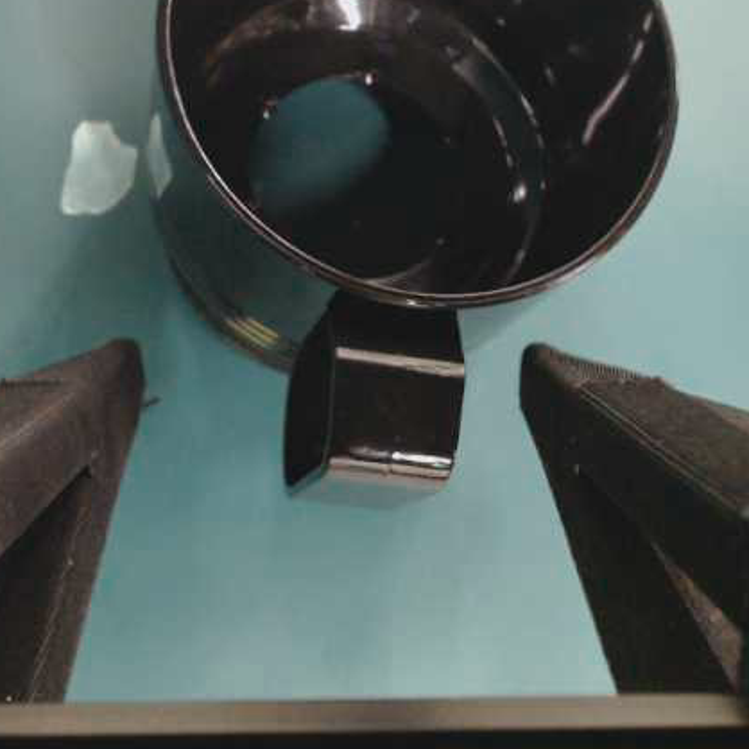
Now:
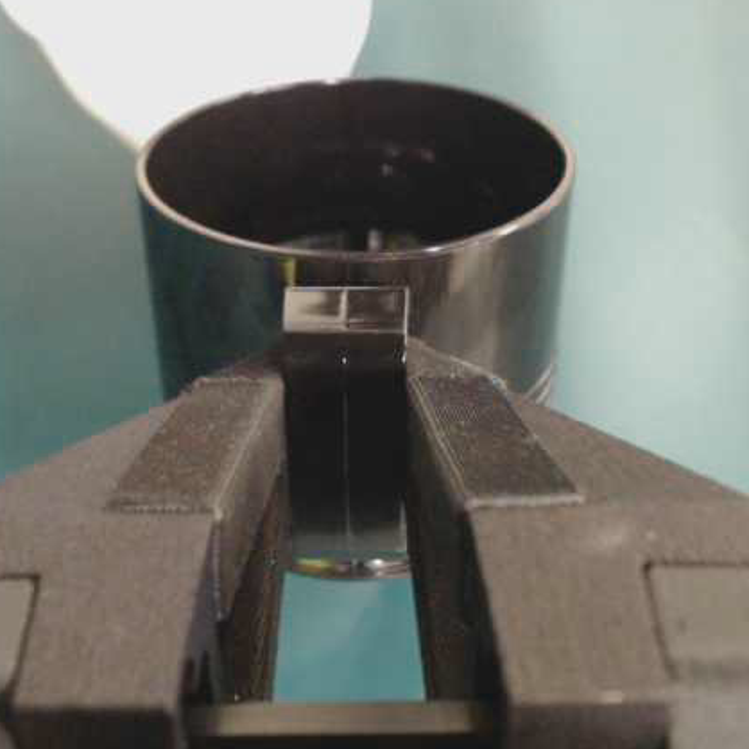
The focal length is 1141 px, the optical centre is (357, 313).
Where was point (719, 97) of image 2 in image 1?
out of view
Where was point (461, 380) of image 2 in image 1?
moved
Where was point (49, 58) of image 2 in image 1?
out of view
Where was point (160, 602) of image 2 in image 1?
moved
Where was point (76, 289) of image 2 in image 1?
out of view
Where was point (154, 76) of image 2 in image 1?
out of view
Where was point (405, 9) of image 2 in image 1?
out of view
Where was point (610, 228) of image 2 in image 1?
out of view
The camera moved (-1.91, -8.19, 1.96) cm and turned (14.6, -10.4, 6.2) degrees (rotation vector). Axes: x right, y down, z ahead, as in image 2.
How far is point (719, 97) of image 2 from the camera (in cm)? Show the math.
Match in image 1: out of view, so can't triangulate
Estimated depth ≈ 29.0 cm
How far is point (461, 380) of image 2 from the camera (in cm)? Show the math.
Match in image 1: it moved, so can't triangulate
Estimated depth ≈ 11.4 cm
